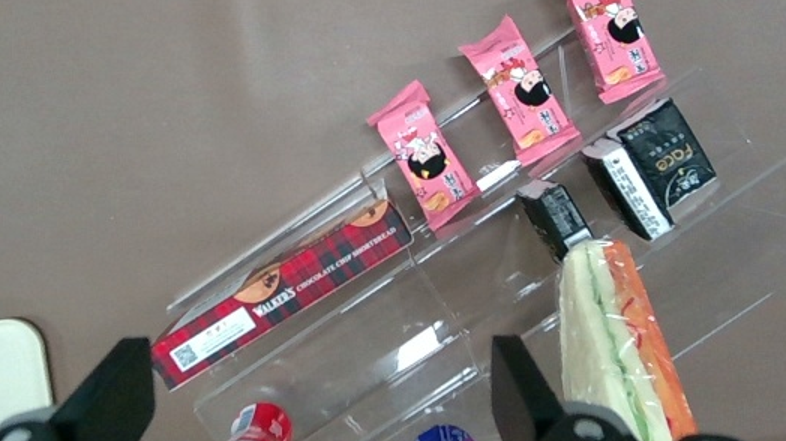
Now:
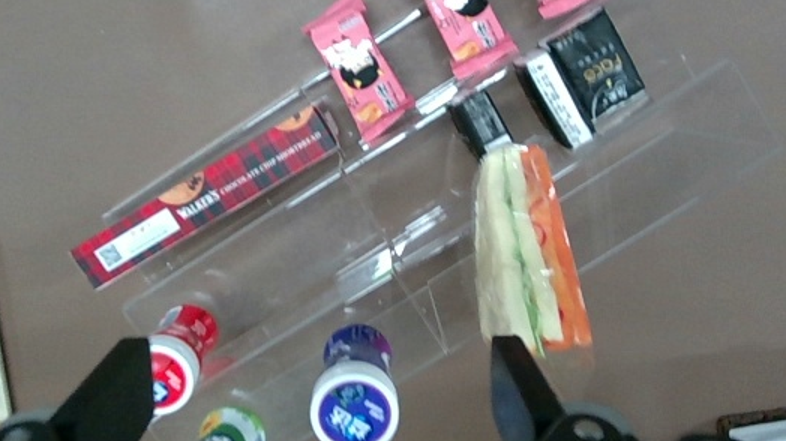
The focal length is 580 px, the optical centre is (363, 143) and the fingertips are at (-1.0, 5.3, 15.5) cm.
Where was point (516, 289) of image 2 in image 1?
[621, 397]
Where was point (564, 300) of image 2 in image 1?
[670, 407]
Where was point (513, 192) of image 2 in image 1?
[603, 292]
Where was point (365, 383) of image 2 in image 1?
out of view
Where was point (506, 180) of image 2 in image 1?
[593, 279]
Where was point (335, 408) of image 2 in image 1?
out of view
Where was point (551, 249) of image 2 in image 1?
[648, 352]
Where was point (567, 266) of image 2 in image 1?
[667, 368]
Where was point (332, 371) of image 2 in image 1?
out of view
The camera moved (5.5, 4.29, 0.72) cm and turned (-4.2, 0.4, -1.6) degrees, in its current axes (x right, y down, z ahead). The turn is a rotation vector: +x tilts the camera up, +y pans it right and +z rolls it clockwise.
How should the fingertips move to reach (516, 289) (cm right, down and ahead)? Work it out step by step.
Match in image 1: (621, 397)
Lens distortion: small
With the camera's turn undone = (621, 397) rotated by (4.2, -0.4, 1.6) degrees = (602, 354)
Shift in x = 602 - 516 = 86 px
Pixels from centre = 602 - 363 = 239 px
Depth = (focal length × move right - pixels from centre × move ahead) / shift = (580 × 5.5 - 239 × 0.72) / 86 = (3190 - 172.08) / 86 = 3017.92 / 86 = 35.1 cm
Right of the camera = (x - centre x) × depth / focal length = (516 - 363) × 35.1 / 580 = 9.3 cm
Down from the camera = (y - centre y) × depth / focal length = (289 - 143) × 35.1 / 580 = 8.8 cm
Offset = (right, down, depth) - fingertips = (9.3, 8.8, 35.1) - (-1.0, 5.3, 15.5) = (10.3, 3.5, 19.6) cm
Between the fingers? no
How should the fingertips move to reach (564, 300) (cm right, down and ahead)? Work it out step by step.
Match in image 1: (670, 407)
Lens distortion: small
With the camera's turn undone = (670, 407) rotated by (4.2, -0.4, 1.6) degrees = (649, 364)
Shift in x = 649 - 564 = 85 px
Pixels from centre = 649 - 363 = 286 px
Depth = (focal length × move right - pixels from centre × move ahead) / shift = (580 × 5.5 - 286 × 0.72) / 85 = (3190 - 205.92) / 85 = 2984.08 / 85 = 35.1 cm
Right of the camera ≈ 12.3 cm
Down from the camera ≈ 9.6 cm
Offset = (right, down, depth) - fingertips = (12.3, 9.6, 35.1) - (-1.0, 5.3, 15.5) = (13.3, 4.3, 19.6) cm
Between the fingers? no
